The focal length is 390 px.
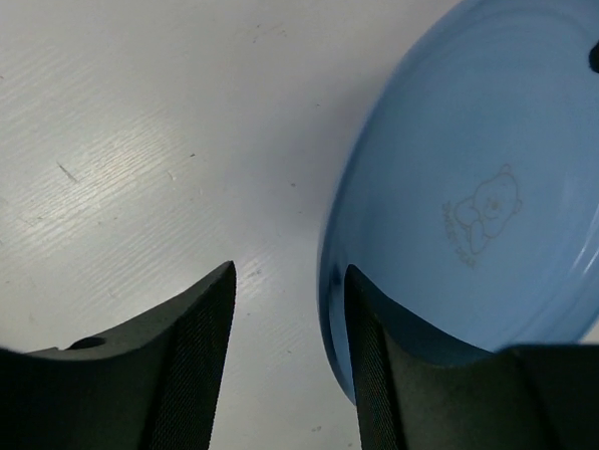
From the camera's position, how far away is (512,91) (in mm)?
162

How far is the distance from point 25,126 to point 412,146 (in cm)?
25.3

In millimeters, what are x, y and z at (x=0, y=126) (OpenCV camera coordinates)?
(-197, -65, 257)

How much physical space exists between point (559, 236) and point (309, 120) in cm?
18.5

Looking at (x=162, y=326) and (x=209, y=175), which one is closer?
(x=162, y=326)

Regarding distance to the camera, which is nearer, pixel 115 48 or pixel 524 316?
pixel 524 316

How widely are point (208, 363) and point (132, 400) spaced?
4.6 centimetres

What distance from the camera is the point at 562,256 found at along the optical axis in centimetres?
20.0

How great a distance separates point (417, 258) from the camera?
17.1cm

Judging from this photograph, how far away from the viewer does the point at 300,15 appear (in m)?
0.29

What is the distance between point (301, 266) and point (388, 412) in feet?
0.85

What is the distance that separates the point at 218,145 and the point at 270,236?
81 mm

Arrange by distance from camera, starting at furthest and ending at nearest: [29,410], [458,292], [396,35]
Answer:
1. [396,35]
2. [458,292]
3. [29,410]

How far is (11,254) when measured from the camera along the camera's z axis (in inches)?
10.74

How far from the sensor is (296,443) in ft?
1.17

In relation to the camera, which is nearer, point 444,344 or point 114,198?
point 444,344

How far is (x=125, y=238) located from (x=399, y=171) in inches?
8.51

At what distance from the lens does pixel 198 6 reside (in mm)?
270

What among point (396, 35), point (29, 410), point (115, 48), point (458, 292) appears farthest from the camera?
point (396, 35)

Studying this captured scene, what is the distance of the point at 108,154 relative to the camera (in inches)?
10.82

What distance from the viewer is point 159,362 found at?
0.07 meters

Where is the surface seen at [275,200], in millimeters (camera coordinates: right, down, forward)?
(-19, -19, 309)

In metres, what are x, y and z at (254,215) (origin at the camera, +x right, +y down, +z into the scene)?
(-0.035, -0.007, 0.307)
